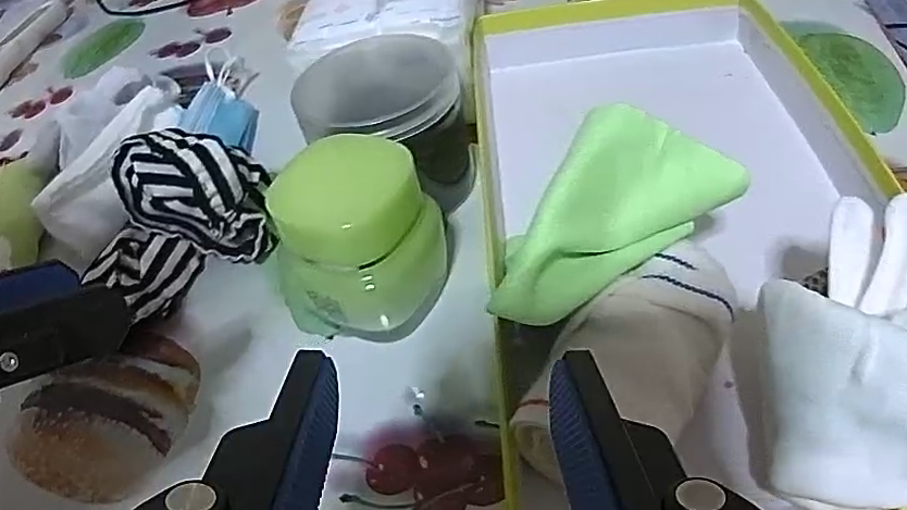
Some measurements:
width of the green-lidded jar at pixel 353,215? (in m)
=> around 0.058 m
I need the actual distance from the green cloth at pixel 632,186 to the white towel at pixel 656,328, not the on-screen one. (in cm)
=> around 4.1 cm
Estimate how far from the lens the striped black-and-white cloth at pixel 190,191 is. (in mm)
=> around 268 mm
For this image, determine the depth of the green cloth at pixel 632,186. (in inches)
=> around 7.3 in
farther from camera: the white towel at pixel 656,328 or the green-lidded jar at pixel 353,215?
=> the green-lidded jar
